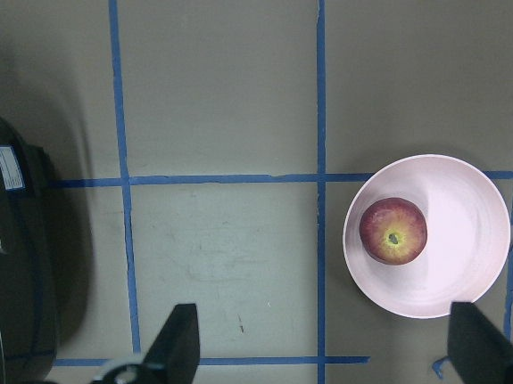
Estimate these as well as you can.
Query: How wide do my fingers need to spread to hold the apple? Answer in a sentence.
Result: Width-wise, the apple comes in at 7.0 centimetres.
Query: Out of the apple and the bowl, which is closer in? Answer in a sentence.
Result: Of the bowl and the apple, the one nearer the lens is the apple.
